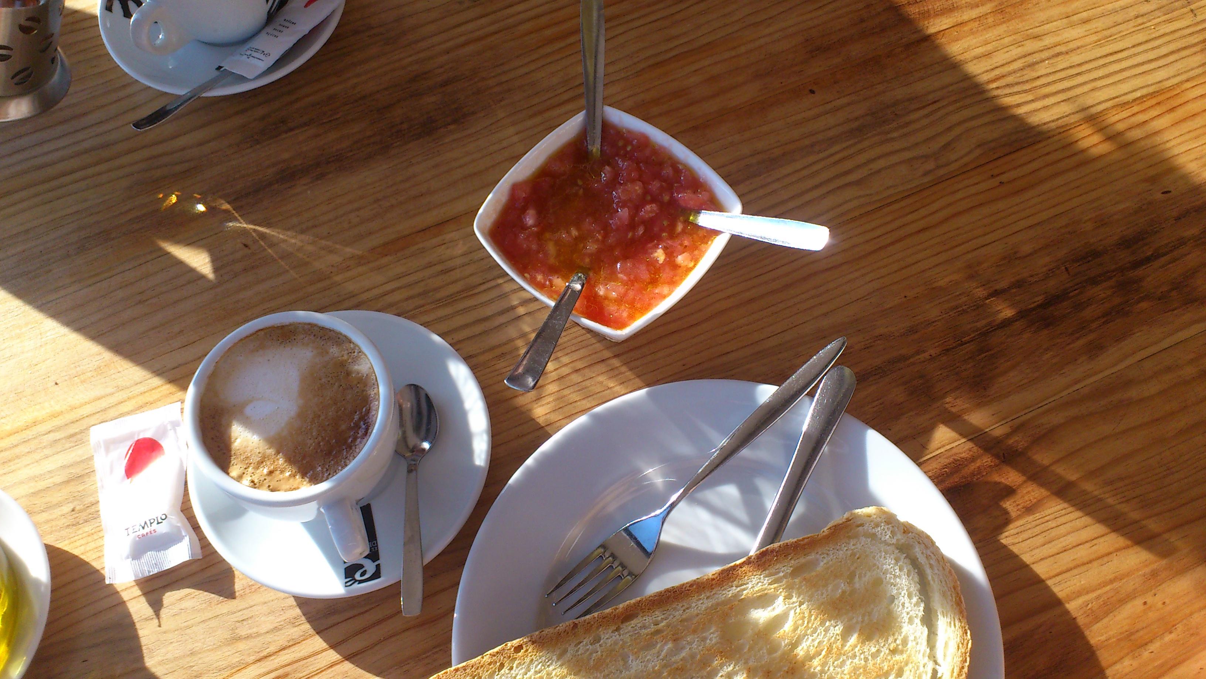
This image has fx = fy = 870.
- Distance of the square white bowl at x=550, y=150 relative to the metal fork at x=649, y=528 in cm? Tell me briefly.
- Best guess: 18.0 centimeters.
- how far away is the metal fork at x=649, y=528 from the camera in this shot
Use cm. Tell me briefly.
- I'd estimate 38.3 centimeters.
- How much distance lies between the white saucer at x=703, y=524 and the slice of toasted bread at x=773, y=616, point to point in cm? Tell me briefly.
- My estimate is 4.9 centimeters.
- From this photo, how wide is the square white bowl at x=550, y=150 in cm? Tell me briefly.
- The square white bowl at x=550, y=150: about 10.3 centimeters.
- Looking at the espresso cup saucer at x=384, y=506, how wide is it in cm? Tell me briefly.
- I'd estimate 13.0 centimeters.
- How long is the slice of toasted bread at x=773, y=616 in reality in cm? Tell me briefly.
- around 22.4 centimeters
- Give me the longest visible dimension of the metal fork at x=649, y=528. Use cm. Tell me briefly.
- Best guess, 17.4 centimeters.
